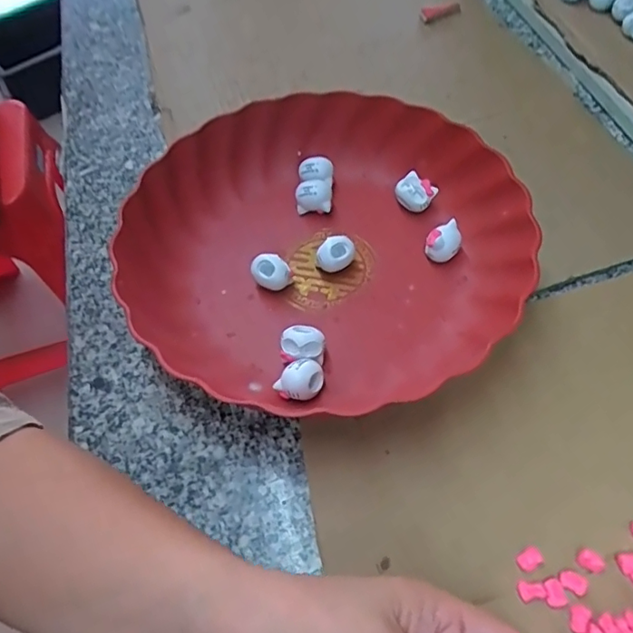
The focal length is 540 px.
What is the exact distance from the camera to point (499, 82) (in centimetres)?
47.1

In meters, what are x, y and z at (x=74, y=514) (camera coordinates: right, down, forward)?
(-0.108, 0.089, 0.241)

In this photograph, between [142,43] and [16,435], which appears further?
[142,43]

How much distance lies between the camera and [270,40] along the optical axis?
0.547 m

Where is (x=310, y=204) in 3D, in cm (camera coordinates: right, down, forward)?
(-0.4, -7.9, 37.9)

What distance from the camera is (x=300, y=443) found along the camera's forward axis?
0.301 metres

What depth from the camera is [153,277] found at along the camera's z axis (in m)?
0.338

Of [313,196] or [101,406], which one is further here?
[313,196]

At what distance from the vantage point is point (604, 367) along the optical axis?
308 millimetres

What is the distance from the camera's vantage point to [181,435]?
309 mm

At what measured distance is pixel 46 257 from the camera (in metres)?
0.892

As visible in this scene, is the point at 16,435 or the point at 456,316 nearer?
the point at 16,435

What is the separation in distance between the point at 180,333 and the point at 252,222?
109mm

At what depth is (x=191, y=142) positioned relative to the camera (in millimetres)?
379

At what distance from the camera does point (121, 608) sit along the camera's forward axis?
21.5 cm

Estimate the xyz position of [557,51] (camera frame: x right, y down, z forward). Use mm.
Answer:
(216, -238, 482)

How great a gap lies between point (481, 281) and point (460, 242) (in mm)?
33

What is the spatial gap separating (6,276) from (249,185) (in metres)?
1.259

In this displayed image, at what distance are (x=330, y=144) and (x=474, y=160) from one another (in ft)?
0.349

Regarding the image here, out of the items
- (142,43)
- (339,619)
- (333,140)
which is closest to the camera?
(339,619)

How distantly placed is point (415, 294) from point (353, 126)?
144 mm

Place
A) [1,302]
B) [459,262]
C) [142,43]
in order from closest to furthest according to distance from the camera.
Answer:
[459,262] < [142,43] < [1,302]

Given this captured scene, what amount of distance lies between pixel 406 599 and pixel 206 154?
30.9 centimetres
